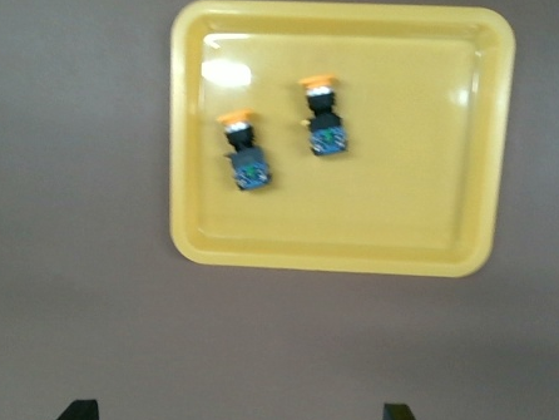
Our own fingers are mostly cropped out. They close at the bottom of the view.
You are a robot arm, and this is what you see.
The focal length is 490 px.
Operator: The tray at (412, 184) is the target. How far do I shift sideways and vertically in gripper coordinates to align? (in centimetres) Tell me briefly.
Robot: Move 15.9 cm to the right and 7.4 cm up.
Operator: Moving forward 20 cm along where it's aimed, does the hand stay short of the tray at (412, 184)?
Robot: yep
